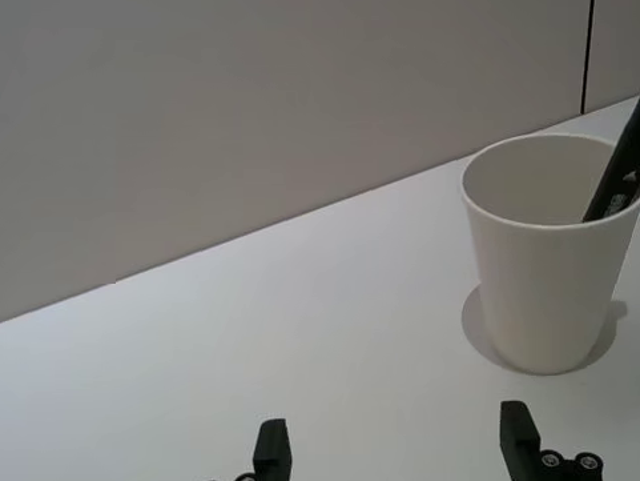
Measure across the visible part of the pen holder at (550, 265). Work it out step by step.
Actual size ≈ 12.8 cm
Edge pixels: (496, 351), (574, 134)
Size in the image = √((574 - 496)² + (351 - 134)²) = 231 px
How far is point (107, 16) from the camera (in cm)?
33.2
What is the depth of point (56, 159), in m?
0.363
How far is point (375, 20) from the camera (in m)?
0.401
